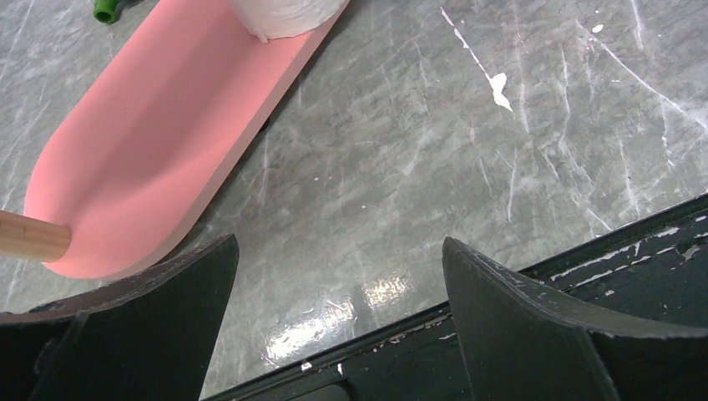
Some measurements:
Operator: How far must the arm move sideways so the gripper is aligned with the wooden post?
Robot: About 0.224 metres left.
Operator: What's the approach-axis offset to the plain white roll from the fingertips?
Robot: 0.215 metres forward.
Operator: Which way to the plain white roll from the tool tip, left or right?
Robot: Should be left.
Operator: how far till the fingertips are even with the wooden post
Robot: Roughly 0.059 metres ahead of the tips.
